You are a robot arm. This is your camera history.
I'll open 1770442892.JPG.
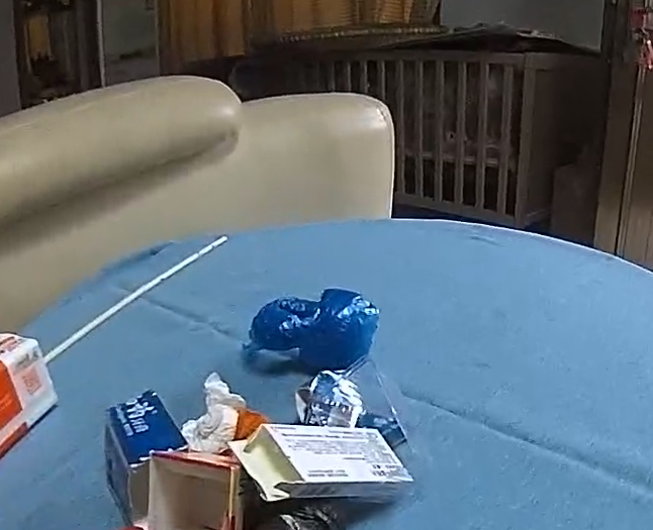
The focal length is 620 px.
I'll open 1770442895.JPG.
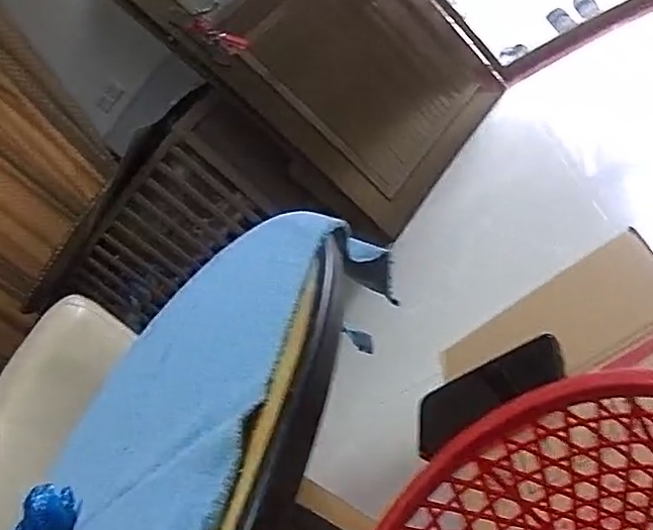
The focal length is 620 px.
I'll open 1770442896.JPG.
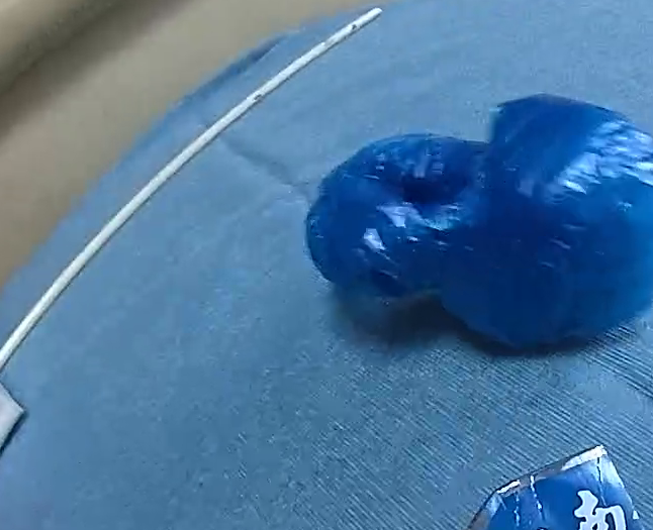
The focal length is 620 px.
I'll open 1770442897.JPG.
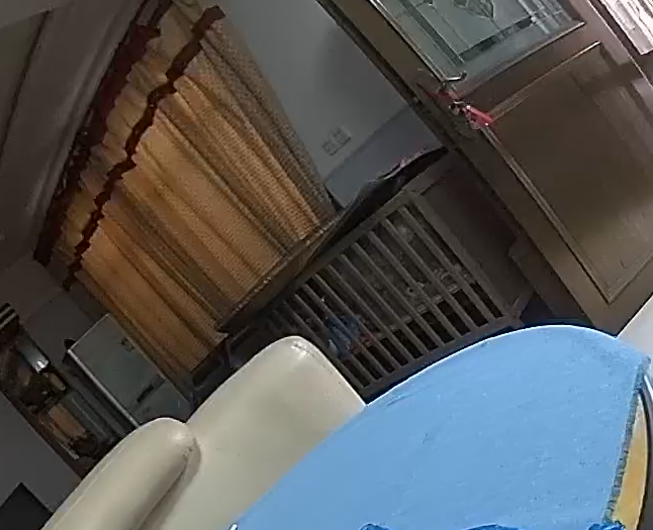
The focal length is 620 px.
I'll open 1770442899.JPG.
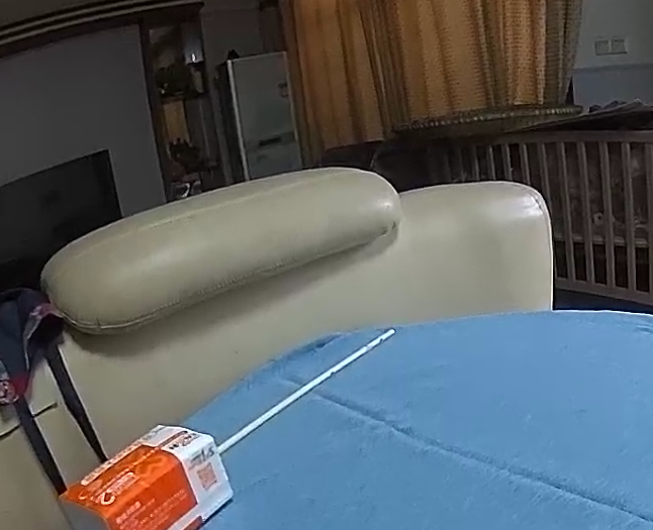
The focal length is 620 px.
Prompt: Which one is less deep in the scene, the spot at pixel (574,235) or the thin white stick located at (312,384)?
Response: thin white stick located at (312,384)

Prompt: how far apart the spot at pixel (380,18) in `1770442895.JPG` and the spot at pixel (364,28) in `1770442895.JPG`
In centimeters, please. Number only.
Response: 10.0

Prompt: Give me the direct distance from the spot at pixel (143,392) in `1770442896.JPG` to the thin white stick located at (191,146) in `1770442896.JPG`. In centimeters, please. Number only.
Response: 23.9

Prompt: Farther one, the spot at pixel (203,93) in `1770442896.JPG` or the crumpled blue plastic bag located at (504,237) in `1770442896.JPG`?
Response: spot at pixel (203,93) in `1770442896.JPG`

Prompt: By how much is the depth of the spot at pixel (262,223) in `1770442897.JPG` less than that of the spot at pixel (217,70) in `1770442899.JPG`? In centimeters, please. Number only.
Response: 108.6

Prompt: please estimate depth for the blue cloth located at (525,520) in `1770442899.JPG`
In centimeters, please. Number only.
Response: 42.9

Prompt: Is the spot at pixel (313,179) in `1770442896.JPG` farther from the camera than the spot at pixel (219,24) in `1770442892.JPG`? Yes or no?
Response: no

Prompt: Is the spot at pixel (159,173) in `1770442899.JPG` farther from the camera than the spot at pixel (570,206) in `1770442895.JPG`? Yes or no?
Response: yes

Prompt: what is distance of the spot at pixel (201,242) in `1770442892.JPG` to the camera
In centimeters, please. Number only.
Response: 90.3

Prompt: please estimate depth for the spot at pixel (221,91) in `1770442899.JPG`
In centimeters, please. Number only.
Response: 469.5

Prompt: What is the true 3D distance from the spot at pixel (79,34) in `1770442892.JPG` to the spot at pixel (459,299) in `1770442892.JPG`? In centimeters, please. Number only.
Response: 456.9

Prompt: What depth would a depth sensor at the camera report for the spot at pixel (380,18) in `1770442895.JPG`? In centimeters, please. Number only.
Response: 227.3

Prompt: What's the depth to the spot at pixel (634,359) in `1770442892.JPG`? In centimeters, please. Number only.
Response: 50.6

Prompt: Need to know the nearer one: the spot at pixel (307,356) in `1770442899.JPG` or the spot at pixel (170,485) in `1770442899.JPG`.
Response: spot at pixel (170,485) in `1770442899.JPG`

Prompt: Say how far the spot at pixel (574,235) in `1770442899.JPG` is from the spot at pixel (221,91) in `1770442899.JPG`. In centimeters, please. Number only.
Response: 322.4

